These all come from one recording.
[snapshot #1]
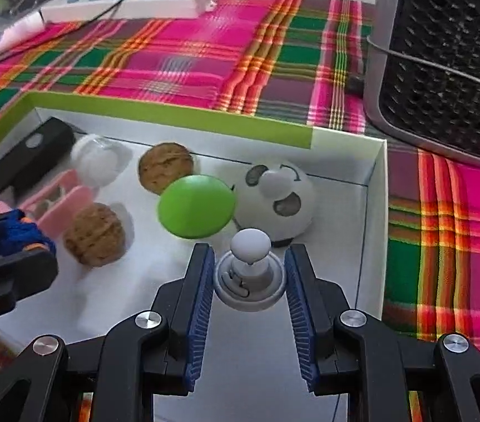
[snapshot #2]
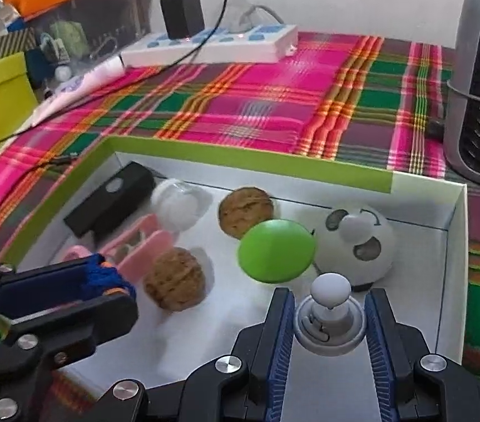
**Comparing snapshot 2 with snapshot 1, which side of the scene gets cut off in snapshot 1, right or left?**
left

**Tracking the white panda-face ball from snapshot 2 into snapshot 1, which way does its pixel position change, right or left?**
left

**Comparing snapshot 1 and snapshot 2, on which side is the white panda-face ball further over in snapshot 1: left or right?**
left

